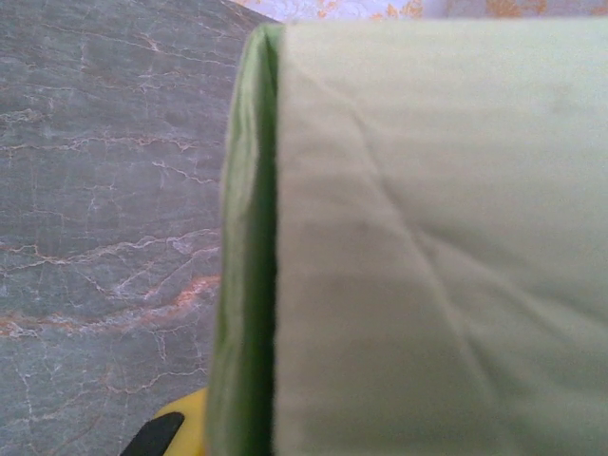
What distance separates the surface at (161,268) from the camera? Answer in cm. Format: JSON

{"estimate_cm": 18.7}

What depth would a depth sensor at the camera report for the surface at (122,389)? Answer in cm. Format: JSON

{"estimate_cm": 15.5}

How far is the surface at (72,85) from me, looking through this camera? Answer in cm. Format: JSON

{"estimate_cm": 22.6}

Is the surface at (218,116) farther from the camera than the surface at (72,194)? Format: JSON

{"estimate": true}

